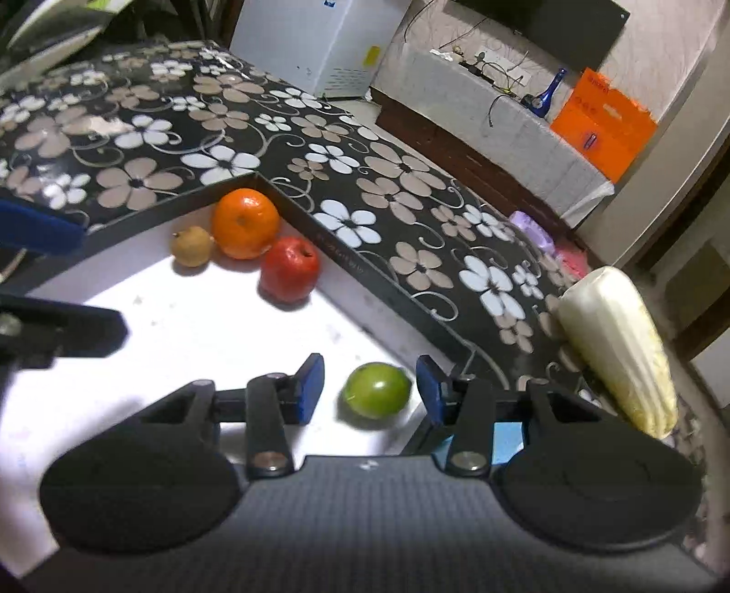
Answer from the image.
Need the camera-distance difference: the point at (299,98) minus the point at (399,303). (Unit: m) 0.245 m
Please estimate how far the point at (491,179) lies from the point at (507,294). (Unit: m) 1.422 m
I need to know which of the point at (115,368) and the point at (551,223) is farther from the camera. The point at (551,223)
